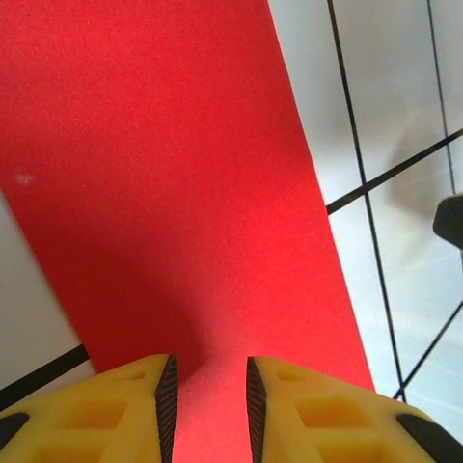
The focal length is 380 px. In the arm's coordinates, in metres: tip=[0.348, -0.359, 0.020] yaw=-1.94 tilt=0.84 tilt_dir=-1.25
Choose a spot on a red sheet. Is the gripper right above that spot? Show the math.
Red sheet: at (135, 127)
Going straight down, the gripper lands at: (184, 362)
Gap right in the image: about -0.016 m
Gap up in the image: about 0.060 m
Image right, in the arm's axes = (cos(yaw), sin(yaw)) = (cos(-1.94), sin(-1.94)) = (-0.361, -0.933)
Image up, in the arm's axes = (-sin(yaw), cos(yaw)) = (0.933, -0.361)
Move = gap right * image right + gap up * image up = -0.016 * (-0.361, -0.933) + 0.060 * (0.933, -0.361) = (0.062, -0.007) m
Target = tip + move = (0.348, -0.359) + (0.062, -0.007) = (0.410, -0.366) m
Length of the move = sqrt(0.062^2 + (-0.007)^2) = 0.062 m
Lined up (within 0.02 m)? 0.062 >= 0.02, so no
